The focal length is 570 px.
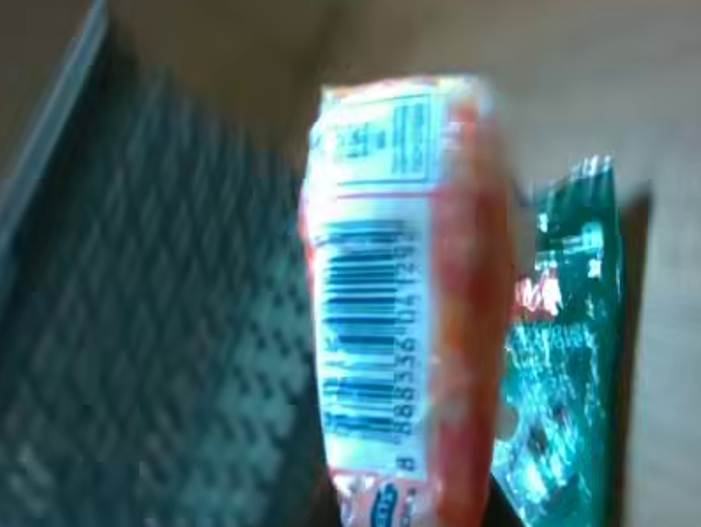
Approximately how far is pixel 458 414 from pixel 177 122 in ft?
1.263

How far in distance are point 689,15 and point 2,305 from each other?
1.472 ft

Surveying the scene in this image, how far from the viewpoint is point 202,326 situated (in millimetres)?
428

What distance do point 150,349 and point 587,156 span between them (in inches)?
12.64

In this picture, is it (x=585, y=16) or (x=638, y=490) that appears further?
(x=585, y=16)

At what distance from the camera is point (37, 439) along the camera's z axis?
37.4 cm

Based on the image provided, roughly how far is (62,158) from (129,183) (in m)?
0.041

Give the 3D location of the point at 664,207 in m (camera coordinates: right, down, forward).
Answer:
(0.176, -0.031, 0.303)

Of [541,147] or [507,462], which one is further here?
[541,147]

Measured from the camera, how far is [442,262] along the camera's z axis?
0.198ft

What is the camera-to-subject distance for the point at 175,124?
15.95 inches

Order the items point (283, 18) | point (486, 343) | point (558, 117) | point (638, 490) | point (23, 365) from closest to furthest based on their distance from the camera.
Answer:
point (486, 343), point (638, 490), point (23, 365), point (558, 117), point (283, 18)

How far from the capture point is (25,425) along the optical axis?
1.210 ft

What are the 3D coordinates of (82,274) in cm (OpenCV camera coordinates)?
(-16.5, 0.7, 37.7)

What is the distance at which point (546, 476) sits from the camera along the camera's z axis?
0.989ft

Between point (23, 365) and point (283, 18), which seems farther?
point (283, 18)

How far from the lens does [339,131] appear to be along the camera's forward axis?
66mm

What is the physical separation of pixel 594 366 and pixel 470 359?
0.275 meters

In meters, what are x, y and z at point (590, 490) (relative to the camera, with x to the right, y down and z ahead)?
(0.123, 0.117, 0.280)

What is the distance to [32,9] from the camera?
0.744 metres

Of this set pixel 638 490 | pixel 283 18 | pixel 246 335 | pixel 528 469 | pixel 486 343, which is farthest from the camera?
pixel 283 18

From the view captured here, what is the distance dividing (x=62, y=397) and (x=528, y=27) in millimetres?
436

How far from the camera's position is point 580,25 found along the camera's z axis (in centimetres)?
41.0
